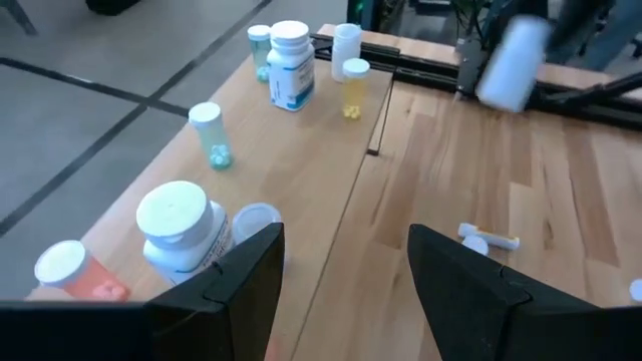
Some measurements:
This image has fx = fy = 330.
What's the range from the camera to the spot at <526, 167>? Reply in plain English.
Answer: Looking through the camera, the spot at <526, 167> is about 51.6 centimetres away.
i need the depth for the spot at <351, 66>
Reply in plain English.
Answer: The camera sees the spot at <351, 66> at a depth of 32.0 centimetres.
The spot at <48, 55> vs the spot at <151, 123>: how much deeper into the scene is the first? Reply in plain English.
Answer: The spot at <48, 55> is more remote from the camera than the spot at <151, 123> by 45.5 centimetres.
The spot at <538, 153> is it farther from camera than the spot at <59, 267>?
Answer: yes
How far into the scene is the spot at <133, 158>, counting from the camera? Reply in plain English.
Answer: Seen from the camera, the spot at <133, 158> lies at a depth of 164.4 centimetres.
